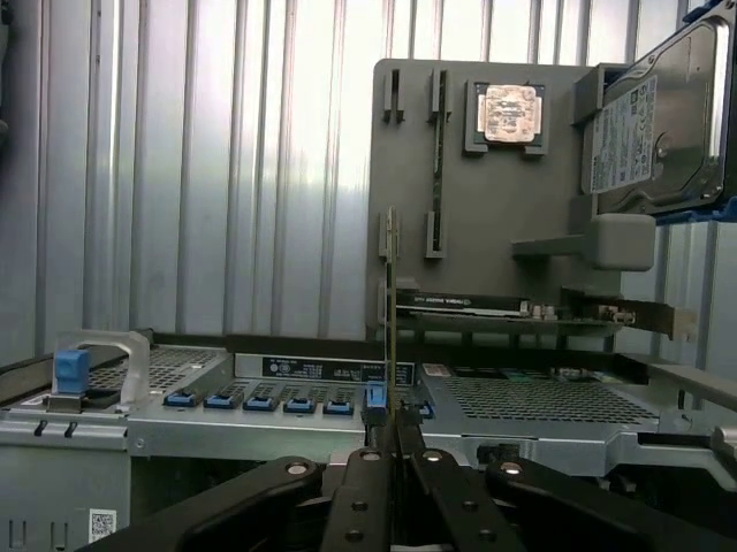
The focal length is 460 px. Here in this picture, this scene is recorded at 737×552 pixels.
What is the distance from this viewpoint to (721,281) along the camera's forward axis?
37.6 cm

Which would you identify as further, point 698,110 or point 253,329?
point 253,329

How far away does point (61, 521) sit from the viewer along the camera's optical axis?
214 millimetres

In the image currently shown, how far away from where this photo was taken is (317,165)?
0.37 metres

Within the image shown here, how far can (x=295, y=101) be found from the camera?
369 millimetres

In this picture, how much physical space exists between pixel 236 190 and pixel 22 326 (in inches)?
8.31

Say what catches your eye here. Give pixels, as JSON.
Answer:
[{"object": "ram", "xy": [394, 289]}]

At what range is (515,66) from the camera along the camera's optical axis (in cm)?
36.1

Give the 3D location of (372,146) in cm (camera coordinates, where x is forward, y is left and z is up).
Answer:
(36.5, -0.4, 10.9)

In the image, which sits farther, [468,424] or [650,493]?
[650,493]

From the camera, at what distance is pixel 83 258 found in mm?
374

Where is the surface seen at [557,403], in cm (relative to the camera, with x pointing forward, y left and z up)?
(26.9, -11.4, -7.2)

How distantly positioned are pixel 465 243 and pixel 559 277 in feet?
0.27

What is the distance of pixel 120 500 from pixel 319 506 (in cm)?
17.0

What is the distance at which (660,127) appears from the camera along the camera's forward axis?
261 millimetres

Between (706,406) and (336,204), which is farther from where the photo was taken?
(336,204)

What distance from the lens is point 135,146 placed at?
0.37 metres

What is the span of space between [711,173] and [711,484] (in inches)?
7.89
